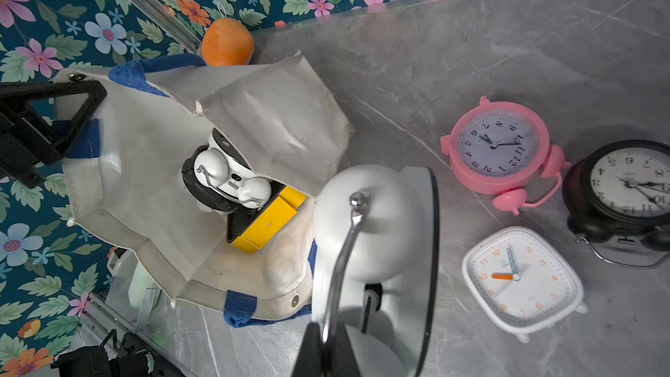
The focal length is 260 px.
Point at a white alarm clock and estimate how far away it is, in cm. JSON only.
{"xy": [523, 282], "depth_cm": 29.3}
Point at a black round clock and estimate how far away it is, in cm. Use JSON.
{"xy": [621, 184], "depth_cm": 26.3}
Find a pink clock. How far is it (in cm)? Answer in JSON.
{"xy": [497, 147], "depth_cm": 33.2}
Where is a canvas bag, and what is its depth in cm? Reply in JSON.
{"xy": [271, 107], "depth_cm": 25.6}
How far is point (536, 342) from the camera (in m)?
0.287
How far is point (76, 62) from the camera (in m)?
0.622
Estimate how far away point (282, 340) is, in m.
0.419
